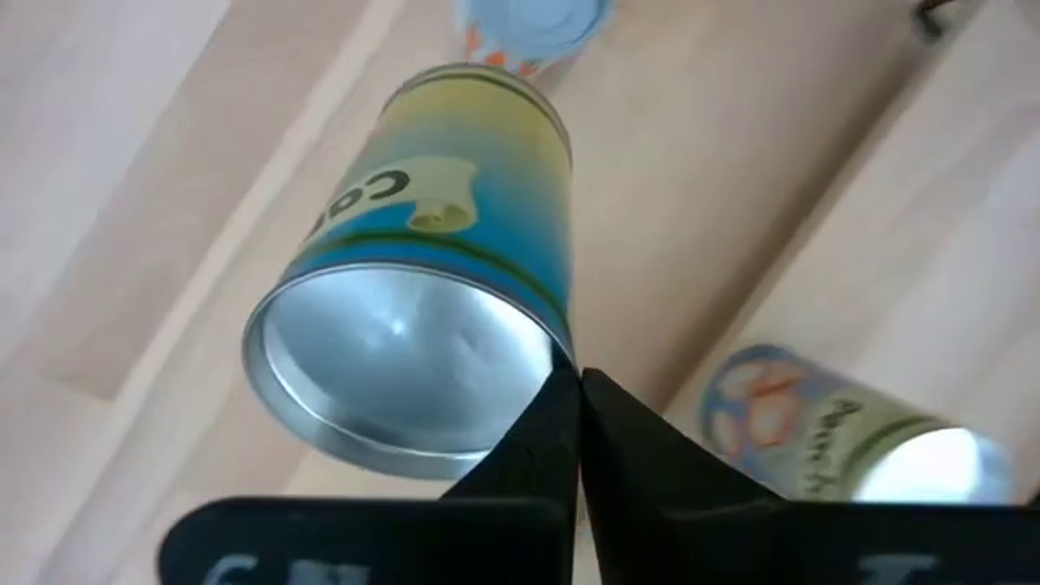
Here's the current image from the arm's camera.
- Give me the longest visible dimension of the toppled can at <407, 343>. Report lengths in millimeters.
- 107 mm
- Before I do anything, I need to know how wide the toppled can at <407, 343> is. Report lengths in millimeters.
- 59 mm
- I want to know how far the toppled can at <407, 343> is from the camera. Report lengths in millimeters.
- 119 mm
